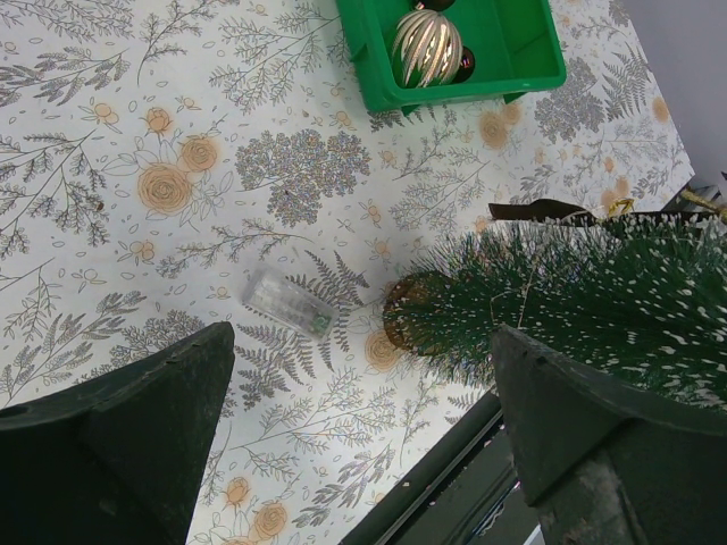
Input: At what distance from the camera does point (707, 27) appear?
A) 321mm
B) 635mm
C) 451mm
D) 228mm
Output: B) 635mm
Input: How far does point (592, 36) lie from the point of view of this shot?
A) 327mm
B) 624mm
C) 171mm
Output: B) 624mm
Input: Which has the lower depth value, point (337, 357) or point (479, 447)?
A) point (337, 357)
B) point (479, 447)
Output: A) point (337, 357)
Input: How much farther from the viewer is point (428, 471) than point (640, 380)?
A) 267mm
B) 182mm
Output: A) 267mm
